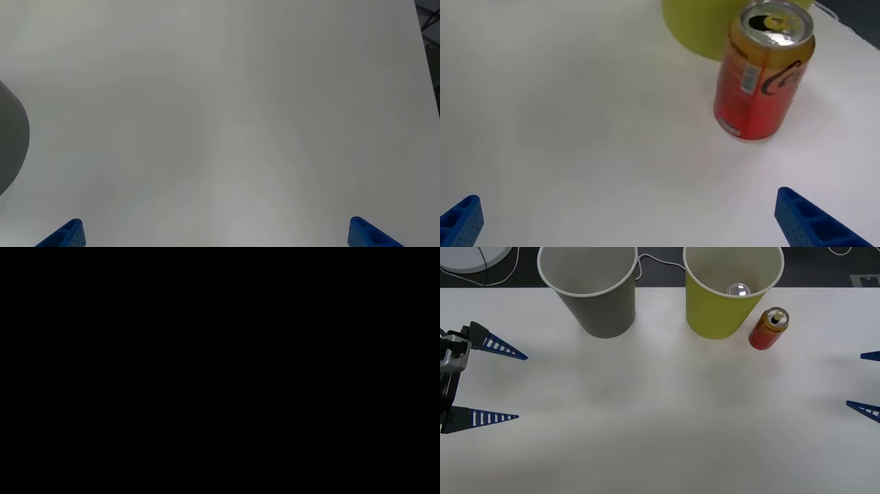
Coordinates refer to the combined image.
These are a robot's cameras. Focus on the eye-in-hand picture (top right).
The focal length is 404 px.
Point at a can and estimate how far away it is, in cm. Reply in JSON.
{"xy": [763, 82], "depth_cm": 29.9}
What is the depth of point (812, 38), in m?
0.285
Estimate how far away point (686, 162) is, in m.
0.365
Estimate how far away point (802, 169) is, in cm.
35.3
